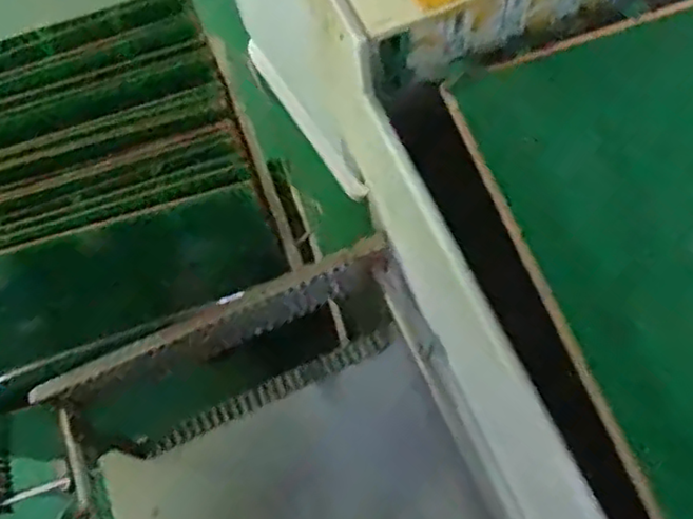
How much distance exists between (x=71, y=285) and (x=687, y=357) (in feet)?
2.885

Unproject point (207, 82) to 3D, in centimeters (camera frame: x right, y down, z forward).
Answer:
(-16.5, -21.2, 82.1)

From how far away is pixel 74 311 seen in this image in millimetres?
1120

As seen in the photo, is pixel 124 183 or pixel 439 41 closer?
pixel 439 41

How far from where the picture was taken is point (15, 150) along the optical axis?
81.1 centimetres

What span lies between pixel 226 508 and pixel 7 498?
0.564 m

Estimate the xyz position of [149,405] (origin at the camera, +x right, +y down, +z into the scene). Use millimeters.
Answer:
(-272, 198, 1006)

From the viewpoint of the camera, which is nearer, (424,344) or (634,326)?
(634,326)

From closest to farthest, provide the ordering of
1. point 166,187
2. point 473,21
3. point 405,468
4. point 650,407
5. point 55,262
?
point 473,21 → point 650,407 → point 166,187 → point 405,468 → point 55,262

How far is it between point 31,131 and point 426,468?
2.123 feet

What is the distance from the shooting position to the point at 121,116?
0.816 metres

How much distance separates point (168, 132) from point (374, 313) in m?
0.390

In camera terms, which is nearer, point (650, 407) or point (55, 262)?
point (650, 407)

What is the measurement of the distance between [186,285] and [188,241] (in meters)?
0.075

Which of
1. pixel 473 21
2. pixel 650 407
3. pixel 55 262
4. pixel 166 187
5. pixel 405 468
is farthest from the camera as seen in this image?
pixel 55 262

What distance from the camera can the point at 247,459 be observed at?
38.99 inches

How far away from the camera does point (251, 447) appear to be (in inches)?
39.05

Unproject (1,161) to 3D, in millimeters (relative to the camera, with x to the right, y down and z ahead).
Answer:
(-395, -115, 808)

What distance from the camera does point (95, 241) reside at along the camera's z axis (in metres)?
1.100

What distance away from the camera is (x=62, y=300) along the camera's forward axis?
111.0 centimetres

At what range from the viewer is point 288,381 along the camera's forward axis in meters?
0.994

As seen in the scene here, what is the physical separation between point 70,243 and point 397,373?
1.752 ft

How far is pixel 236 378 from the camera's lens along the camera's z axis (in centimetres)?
104.9
